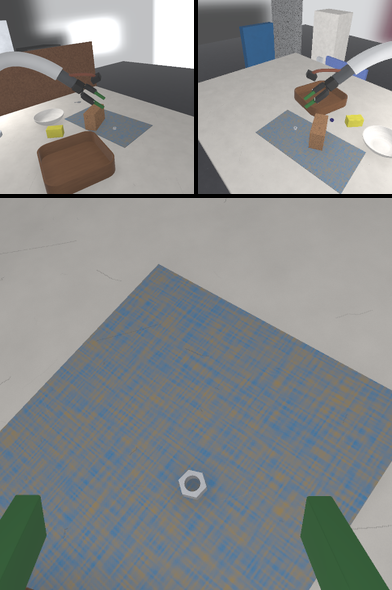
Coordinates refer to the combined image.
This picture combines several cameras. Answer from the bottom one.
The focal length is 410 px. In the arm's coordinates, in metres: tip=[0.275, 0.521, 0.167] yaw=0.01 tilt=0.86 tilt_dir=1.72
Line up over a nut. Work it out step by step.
Nut: pixel (188, 477)
Where the gripper would land if it went straight down: (212, 552)
Gap right in the picture ≈ -0.014 m
Gap up in the picture ≈ 0.044 m
Picture right, in the arm's axes = (cos(yaw), sin(yaw)) = (cos(0.01), sin(0.01)) = (1.000, 0.010)
Picture up, in the arm's axes = (-sin(yaw), cos(yaw)) = (-0.010, 1.000)
Move = gap right * picture right + gap up * picture up = -0.014 * (1.000, 0.010) + 0.044 * (-0.010, 1.000) = (-0.014, 0.044) m
Target = tip + move = (0.275, 0.521) + (-0.014, 0.044) = (0.261, 0.565) m
Distance to move = sqrt((-0.014)^2 + 0.044^2) = 0.046 m
Lined up already (within 0.02 m)? 0.046 >= 0.02, so no
